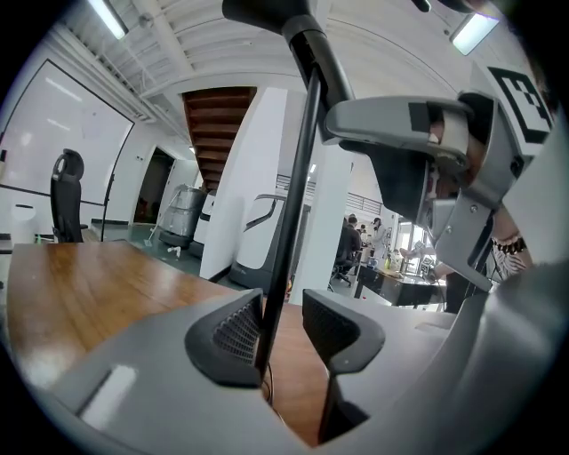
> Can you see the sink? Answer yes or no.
No.
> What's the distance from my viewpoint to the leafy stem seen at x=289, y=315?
Not in frame.
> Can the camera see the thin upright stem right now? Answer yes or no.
Yes.
